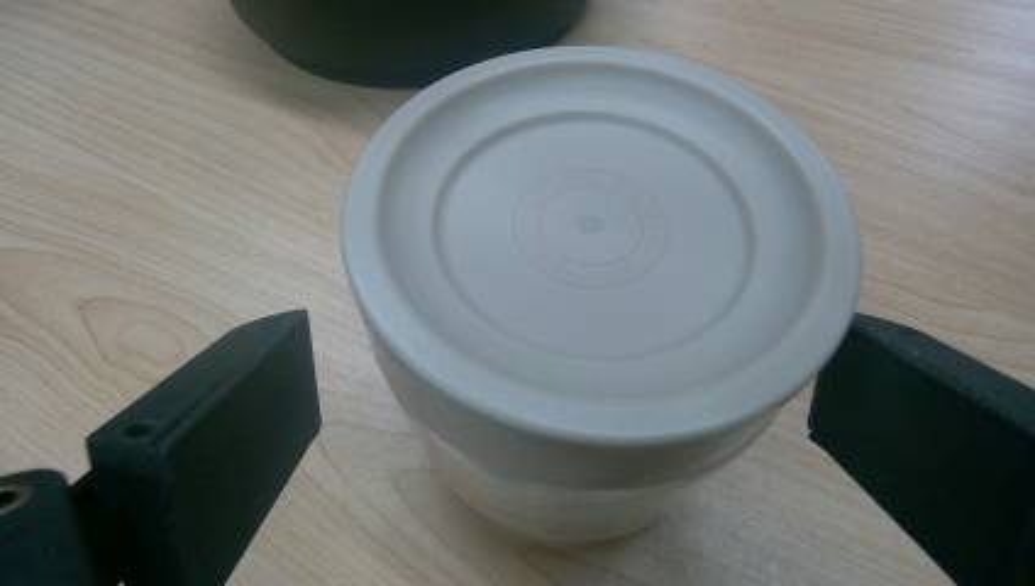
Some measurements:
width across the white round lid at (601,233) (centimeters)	8
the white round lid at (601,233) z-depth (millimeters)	87
